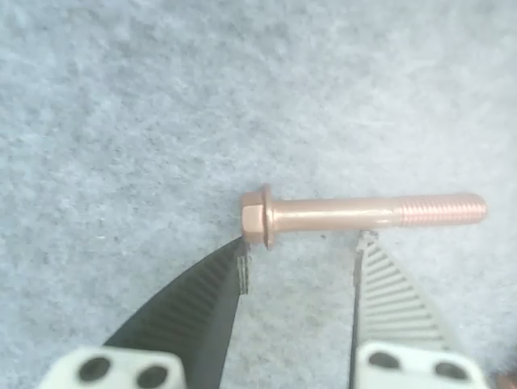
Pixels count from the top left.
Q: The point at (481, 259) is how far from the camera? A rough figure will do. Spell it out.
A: Twelve centimetres
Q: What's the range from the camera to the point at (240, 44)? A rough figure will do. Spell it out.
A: Ten centimetres
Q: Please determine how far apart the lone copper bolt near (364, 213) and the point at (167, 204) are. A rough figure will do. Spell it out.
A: Six centimetres
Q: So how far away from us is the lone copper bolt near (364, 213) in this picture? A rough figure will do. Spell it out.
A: Eleven centimetres
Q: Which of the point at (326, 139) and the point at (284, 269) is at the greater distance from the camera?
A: The point at (284, 269)
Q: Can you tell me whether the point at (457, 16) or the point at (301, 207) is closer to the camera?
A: The point at (457, 16)
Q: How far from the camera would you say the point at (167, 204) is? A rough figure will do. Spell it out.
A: Twelve centimetres
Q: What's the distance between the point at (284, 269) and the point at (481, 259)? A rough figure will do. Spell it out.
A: Seven centimetres
